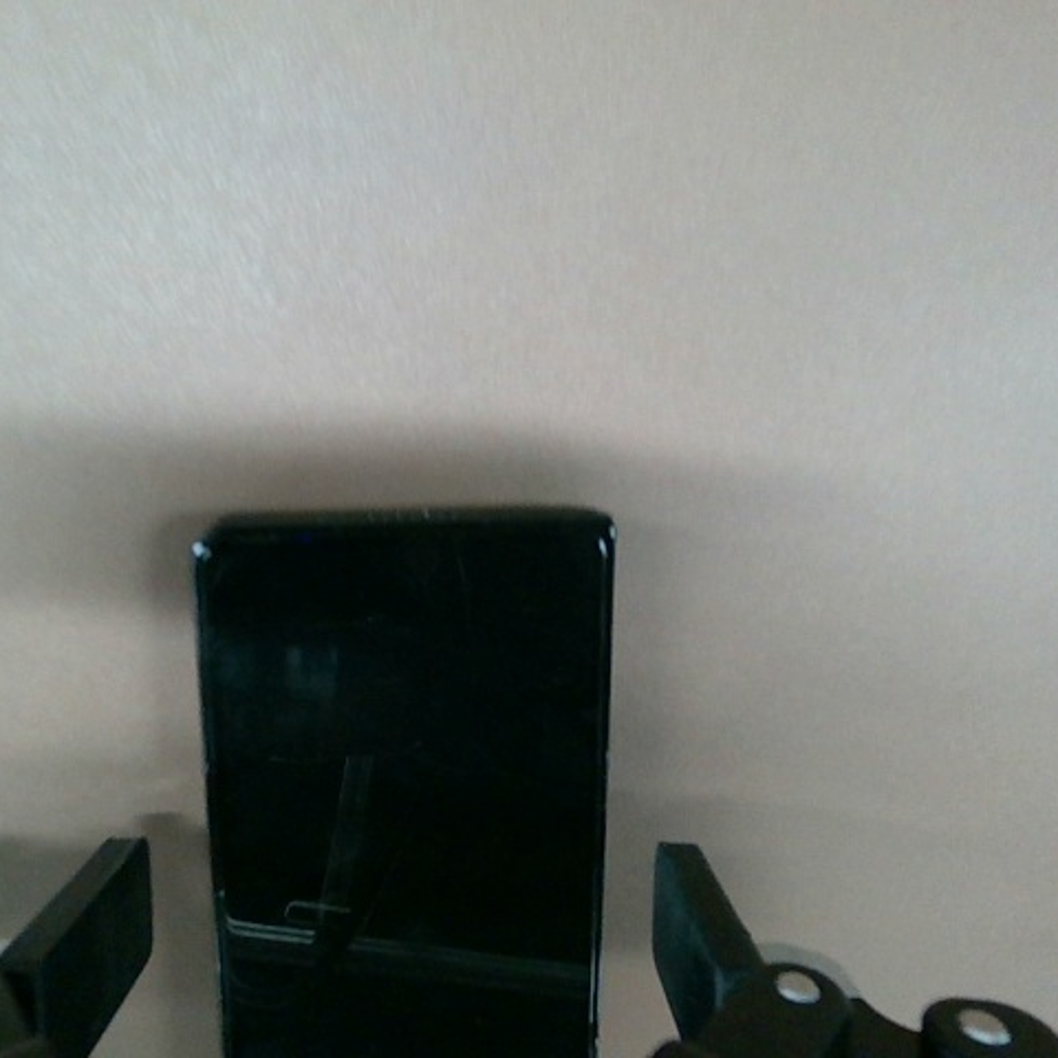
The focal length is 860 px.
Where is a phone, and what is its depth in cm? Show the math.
Pixel: (404, 662)
Edges: (208, 783), (605, 783)
Apparent size = 605 - 208 = 397 px
Real size ≈ 6.4 cm
Distance from the camera = focal length * real size / apparent size = 860 * 6.4 / 397 = 13.9 cm
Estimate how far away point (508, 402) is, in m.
0.145
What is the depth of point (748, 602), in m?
0.161
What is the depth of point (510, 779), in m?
0.138
